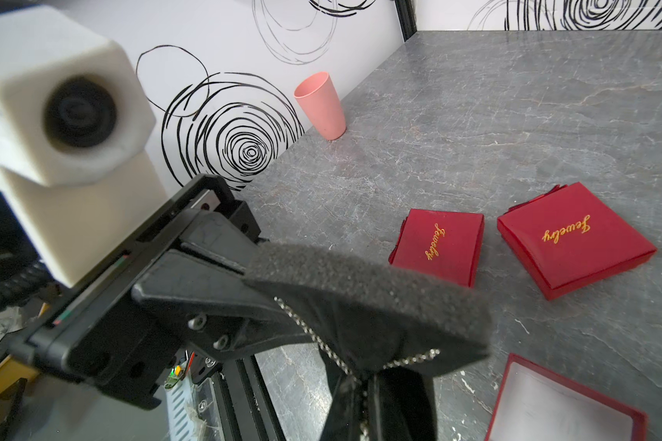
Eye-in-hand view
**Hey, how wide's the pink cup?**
2.7 in.

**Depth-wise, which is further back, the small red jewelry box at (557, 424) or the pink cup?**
The pink cup.

